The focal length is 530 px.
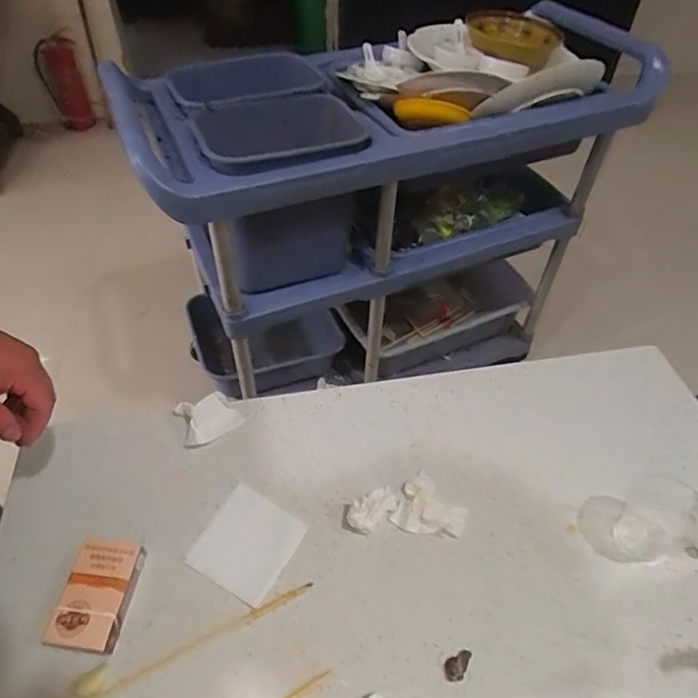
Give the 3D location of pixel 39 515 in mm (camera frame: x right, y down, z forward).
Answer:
(-326, 175, 546)

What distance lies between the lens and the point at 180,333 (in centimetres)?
175.6

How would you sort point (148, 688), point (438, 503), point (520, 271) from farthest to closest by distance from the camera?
point (520, 271) > point (438, 503) > point (148, 688)

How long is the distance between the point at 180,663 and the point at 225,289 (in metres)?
0.58

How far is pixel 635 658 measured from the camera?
47.6 centimetres

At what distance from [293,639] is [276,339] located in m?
1.01

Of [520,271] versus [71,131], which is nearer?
[520,271]

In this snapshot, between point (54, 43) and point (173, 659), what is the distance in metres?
2.22

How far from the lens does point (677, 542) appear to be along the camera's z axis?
52.8cm

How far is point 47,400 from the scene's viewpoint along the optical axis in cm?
47.5

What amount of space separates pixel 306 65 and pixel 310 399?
2.261 feet

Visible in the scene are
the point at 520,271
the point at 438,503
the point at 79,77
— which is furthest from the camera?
the point at 79,77

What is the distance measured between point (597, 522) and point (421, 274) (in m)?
0.67

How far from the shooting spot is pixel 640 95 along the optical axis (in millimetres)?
922

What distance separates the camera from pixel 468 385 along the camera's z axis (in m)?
0.66

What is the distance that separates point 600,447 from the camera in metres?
0.61

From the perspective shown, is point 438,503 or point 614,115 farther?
point 614,115

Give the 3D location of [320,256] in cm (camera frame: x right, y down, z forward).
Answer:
(-5.7, -18.6, 104.4)

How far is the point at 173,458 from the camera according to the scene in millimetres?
591

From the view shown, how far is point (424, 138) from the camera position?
909 mm

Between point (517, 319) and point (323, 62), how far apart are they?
854 mm

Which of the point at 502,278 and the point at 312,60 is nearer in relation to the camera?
the point at 312,60

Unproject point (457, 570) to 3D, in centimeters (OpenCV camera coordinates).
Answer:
(10.5, 21.5, 52.3)
